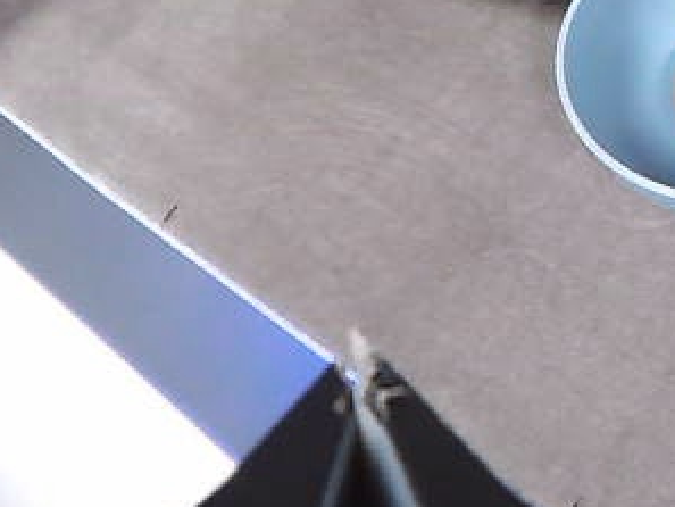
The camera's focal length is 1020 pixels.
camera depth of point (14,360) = 46 cm
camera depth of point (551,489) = 36 cm
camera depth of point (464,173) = 42 cm
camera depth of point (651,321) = 37 cm
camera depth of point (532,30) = 43 cm
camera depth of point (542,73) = 42 cm
